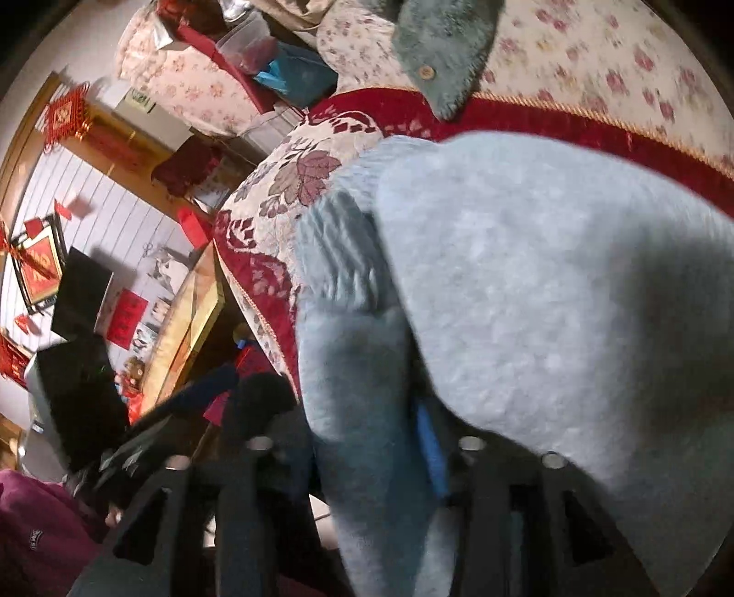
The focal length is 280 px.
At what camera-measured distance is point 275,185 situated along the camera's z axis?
0.501 m

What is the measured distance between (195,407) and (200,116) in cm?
164.8

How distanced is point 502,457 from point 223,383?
0.185 m

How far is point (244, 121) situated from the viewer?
42.18 inches

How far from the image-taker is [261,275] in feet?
1.559

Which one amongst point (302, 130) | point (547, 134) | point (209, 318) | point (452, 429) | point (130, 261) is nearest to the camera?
point (452, 429)

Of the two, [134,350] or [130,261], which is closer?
[130,261]

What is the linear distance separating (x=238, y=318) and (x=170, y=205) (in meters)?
1.346

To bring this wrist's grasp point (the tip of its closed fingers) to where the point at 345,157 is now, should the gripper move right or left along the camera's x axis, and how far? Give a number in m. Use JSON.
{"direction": "left", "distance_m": 0.033}

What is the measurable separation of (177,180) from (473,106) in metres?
1.408

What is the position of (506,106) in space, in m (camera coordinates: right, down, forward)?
(0.198, -0.290, 0.270)

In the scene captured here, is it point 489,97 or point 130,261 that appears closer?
point 489,97

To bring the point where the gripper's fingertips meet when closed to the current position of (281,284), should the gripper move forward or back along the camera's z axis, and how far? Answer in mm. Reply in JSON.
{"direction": "forward", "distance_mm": 314}

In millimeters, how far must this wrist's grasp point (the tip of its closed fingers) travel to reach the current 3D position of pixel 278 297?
343

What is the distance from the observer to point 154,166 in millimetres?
1240

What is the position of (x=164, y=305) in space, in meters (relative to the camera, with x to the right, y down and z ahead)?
(-1.455, -0.083, 1.699)

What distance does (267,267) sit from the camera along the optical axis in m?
0.474

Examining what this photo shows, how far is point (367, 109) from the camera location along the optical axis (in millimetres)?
452

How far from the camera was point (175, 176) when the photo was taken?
42.35 inches

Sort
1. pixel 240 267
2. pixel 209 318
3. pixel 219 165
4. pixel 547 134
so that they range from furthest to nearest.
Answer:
pixel 219 165 > pixel 209 318 > pixel 240 267 > pixel 547 134

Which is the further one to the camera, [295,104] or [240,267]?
[295,104]

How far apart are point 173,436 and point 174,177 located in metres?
1.527

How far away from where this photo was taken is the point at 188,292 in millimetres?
1149

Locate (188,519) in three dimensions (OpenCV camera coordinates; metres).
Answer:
(-0.043, 0.049, 0.045)

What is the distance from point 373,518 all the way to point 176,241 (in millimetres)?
2086

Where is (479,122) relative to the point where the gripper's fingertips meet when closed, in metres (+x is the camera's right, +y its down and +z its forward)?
(0.171, -0.323, 0.187)

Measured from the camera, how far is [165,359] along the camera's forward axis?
3.134 ft
